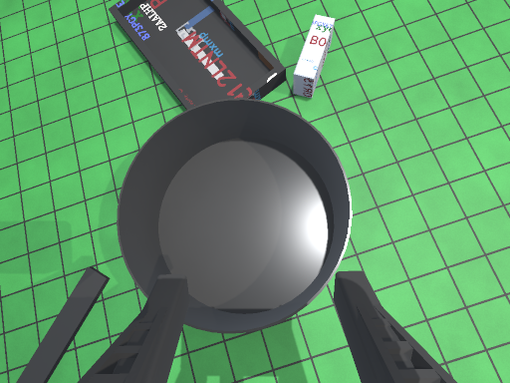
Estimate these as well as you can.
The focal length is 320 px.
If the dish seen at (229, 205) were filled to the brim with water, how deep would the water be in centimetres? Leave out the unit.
5.5
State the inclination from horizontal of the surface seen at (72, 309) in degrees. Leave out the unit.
0
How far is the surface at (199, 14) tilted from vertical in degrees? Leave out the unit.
90
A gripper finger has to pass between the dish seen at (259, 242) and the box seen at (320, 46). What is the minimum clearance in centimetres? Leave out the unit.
4.3
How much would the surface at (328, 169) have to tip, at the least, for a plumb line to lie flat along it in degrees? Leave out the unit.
2
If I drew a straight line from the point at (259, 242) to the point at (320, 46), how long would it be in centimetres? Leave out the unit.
15.3
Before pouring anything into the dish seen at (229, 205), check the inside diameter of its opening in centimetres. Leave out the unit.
13.7
